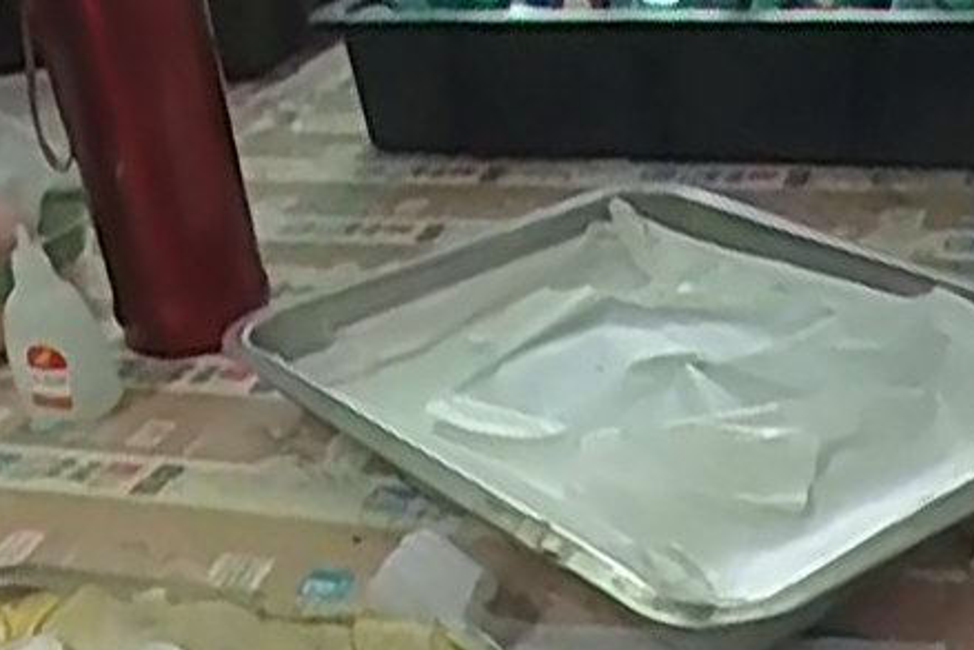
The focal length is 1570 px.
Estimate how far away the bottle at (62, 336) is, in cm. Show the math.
Endpoints: (16, 229), (107, 413)
Physical span ≈ 9.2 cm
Span in the image = √((107 - 16)² + (413 - 229)²) = 205 px
Depth = focal length · physical span / span in the image = 1570 · 9.2 / 205 = 70.5 cm
